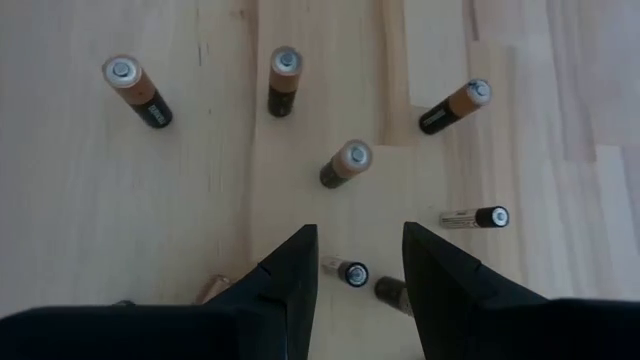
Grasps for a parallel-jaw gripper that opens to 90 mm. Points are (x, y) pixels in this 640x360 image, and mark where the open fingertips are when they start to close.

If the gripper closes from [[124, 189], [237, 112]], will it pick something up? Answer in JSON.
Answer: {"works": false, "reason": "misses"}

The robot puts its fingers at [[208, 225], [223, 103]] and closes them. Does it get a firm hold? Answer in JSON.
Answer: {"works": false, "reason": "misses"}

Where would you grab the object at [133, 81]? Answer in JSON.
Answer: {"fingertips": [[112, 124], [181, 82]]}

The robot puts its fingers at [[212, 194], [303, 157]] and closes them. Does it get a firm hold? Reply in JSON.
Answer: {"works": false, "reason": "misses"}

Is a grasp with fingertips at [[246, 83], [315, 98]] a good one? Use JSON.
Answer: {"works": true}

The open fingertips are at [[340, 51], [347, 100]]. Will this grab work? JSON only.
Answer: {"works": false, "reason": "misses"}

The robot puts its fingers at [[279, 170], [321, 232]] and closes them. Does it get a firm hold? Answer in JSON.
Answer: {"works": false, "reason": "misses"}

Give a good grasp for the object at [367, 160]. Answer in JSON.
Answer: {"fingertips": [[317, 141], [362, 198]]}

